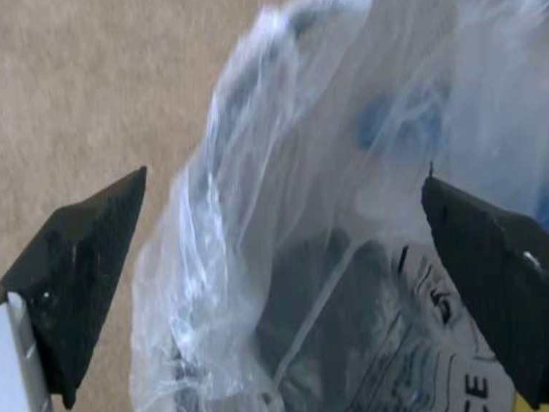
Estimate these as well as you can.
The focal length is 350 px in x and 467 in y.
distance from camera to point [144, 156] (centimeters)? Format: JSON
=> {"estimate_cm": 46.0}
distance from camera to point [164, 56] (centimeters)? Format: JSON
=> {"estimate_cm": 50.8}
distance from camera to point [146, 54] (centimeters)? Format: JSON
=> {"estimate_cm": 50.7}
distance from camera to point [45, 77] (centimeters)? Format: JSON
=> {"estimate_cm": 48.7}
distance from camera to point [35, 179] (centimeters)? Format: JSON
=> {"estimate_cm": 44.2}
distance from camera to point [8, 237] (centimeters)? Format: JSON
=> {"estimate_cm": 41.6}
